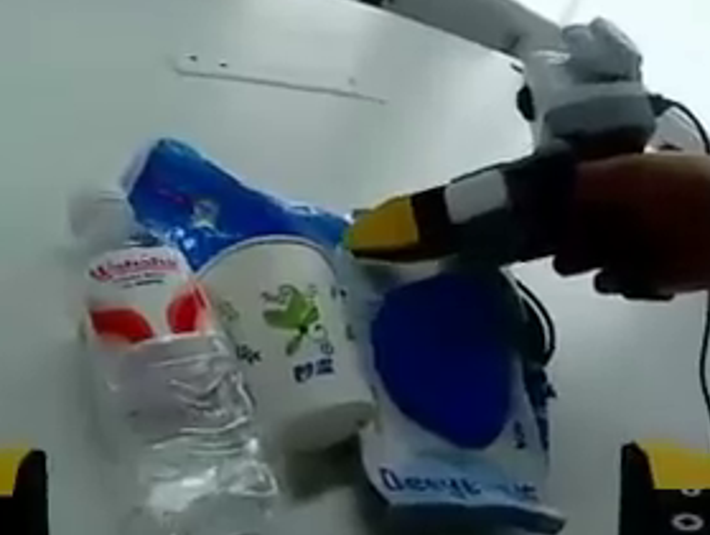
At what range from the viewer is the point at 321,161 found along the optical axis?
46.3 cm

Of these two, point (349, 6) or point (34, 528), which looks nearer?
point (34, 528)

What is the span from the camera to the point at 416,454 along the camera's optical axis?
9.66 inches

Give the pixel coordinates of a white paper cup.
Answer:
[283, 332]

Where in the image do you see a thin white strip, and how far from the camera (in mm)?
(281,80), 574 mm

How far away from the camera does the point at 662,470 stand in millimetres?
94

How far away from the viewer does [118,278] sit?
192mm

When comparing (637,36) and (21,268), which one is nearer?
(21,268)

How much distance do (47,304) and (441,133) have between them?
549mm

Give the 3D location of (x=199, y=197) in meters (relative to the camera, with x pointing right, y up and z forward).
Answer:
(-0.092, 0.041, 0.307)

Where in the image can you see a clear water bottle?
(161, 391)

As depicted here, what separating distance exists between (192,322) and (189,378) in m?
0.023

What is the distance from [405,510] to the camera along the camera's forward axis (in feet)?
0.686

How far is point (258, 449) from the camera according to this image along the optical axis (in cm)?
18.8

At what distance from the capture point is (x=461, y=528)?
0.775 feet

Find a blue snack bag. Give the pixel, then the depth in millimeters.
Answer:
[197, 194], 306 millimeters

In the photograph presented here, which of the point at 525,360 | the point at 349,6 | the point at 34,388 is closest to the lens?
the point at 34,388

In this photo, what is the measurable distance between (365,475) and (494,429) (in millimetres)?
76

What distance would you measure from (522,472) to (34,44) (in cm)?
51.5

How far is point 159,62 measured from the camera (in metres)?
0.477

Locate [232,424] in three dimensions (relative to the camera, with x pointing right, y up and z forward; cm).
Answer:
(-4.3, -5.6, 18.1)
